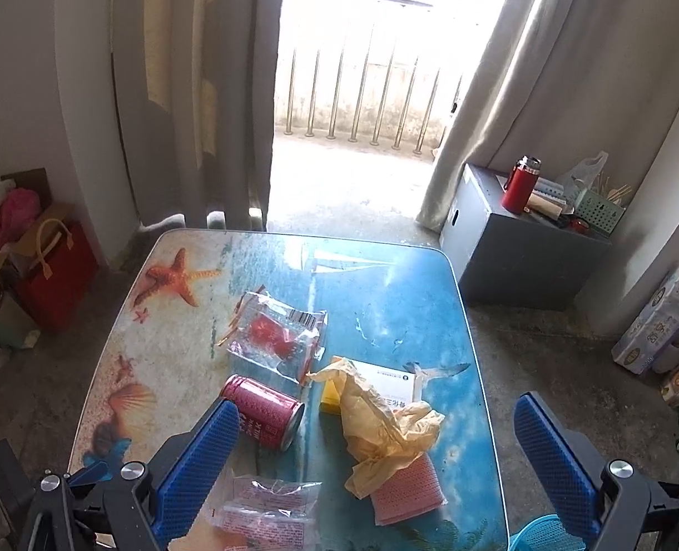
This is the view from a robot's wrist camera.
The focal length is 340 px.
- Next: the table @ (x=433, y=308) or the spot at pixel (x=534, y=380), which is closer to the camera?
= table @ (x=433, y=308)
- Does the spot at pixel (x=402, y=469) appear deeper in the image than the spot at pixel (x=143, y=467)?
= yep
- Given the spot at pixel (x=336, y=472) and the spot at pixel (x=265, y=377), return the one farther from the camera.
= spot at pixel (x=265, y=377)
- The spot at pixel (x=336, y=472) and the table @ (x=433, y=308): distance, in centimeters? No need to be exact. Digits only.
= 32
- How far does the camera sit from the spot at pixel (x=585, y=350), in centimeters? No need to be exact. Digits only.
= 112
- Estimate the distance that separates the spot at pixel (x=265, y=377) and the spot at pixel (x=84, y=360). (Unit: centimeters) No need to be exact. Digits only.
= 91
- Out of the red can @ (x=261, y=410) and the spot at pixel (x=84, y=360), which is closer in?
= red can @ (x=261, y=410)
